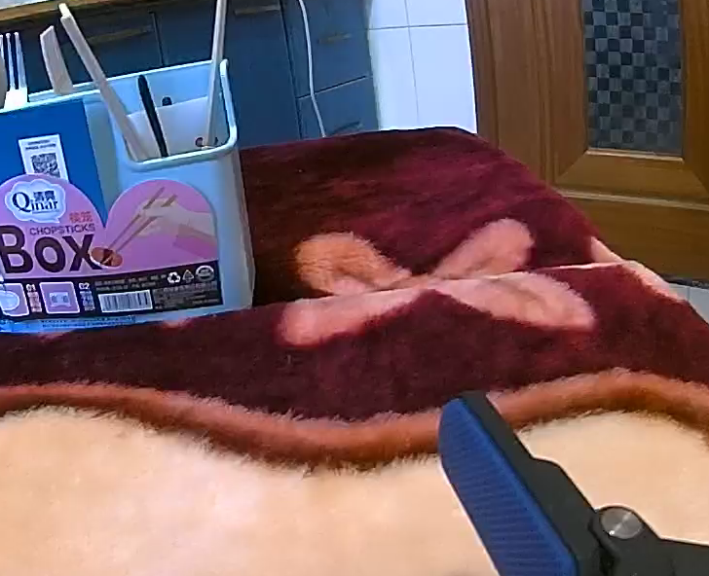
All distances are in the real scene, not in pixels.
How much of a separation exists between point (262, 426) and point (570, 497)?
13.7 centimetres

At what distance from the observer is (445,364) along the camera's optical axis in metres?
0.232

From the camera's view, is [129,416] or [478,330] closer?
[129,416]

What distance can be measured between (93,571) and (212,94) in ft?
0.764

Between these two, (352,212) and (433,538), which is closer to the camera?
(433,538)

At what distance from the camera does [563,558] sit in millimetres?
74

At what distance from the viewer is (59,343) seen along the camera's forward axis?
0.855ft

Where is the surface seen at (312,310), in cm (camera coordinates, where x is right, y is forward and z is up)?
(-1.9, 27.5, -1.1)

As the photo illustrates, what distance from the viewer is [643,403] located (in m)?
0.195

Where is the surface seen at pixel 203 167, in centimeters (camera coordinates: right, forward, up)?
(-6.7, 25.8, 5.4)

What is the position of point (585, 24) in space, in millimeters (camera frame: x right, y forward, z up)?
(586, 1260, 597)

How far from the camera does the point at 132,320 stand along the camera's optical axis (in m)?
0.282

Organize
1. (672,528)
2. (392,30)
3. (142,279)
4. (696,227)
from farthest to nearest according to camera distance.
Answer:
(392,30)
(696,227)
(142,279)
(672,528)

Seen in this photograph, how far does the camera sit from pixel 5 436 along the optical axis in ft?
0.644

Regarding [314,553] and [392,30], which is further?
[392,30]

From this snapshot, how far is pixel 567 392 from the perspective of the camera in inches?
8.15

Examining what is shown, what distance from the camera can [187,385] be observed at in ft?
0.749

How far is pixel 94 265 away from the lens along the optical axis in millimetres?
263

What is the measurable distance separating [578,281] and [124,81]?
256mm

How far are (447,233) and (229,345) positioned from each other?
0.522 feet

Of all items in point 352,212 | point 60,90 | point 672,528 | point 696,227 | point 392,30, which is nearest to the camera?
point 672,528

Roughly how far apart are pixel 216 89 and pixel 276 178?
19.3 cm

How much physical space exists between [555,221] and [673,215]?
1.203m
